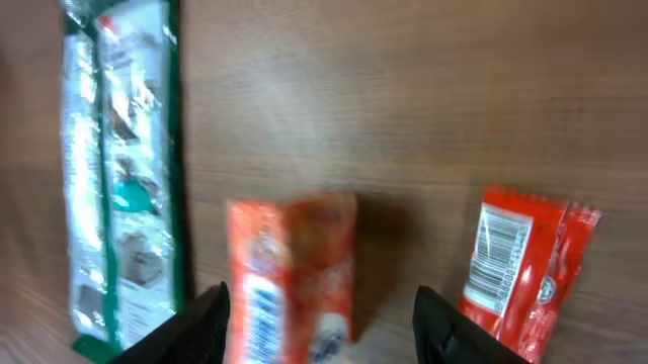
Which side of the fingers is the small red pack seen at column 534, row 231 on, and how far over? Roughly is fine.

7 cm to the right

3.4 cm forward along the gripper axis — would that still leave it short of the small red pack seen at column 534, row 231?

nope

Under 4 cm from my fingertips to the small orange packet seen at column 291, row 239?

yep

